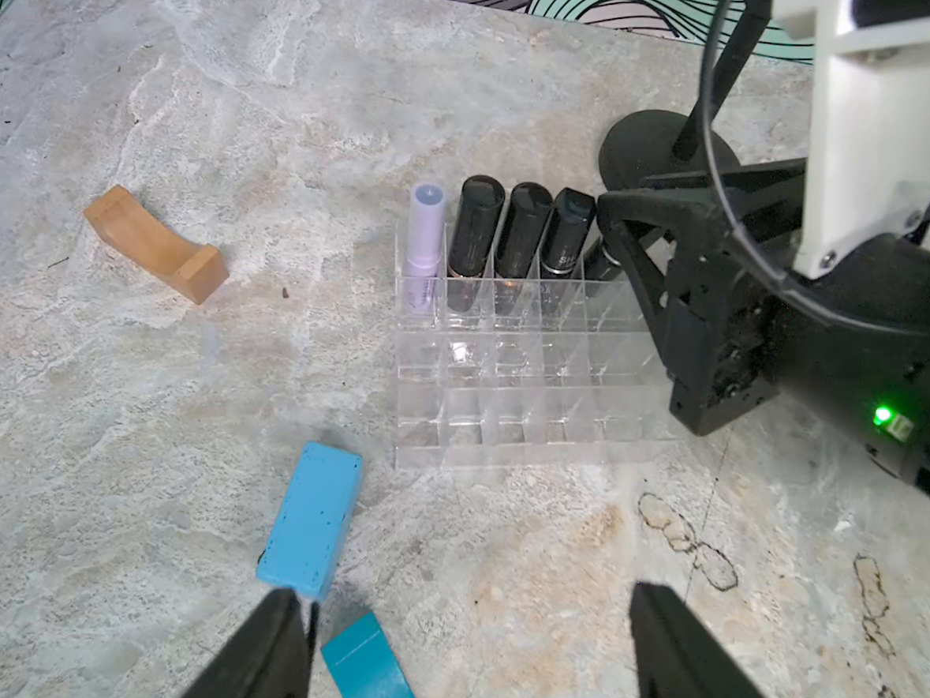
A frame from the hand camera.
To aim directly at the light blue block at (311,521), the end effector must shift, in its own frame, down.
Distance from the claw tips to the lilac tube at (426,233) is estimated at 17.5 cm.
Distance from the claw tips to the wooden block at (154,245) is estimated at 28.8 cm.
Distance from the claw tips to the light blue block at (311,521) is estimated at 15.6 cm.
